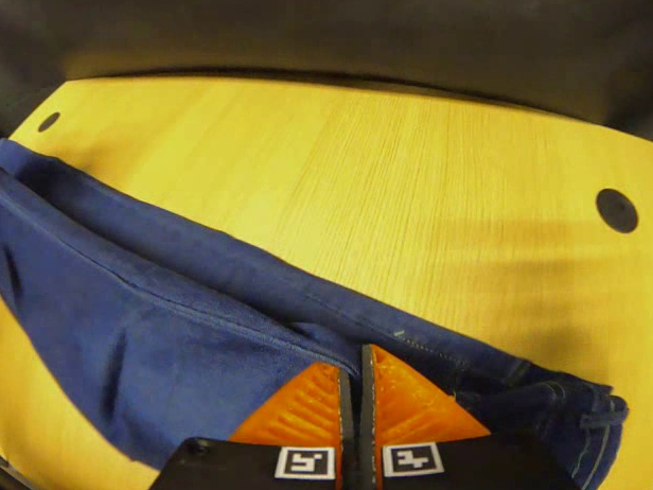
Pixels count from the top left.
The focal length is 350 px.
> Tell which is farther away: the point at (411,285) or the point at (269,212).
point at (269,212)
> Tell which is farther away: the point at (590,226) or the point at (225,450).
point at (590,226)
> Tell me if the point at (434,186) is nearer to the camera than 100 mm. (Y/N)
N
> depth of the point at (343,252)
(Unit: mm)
244
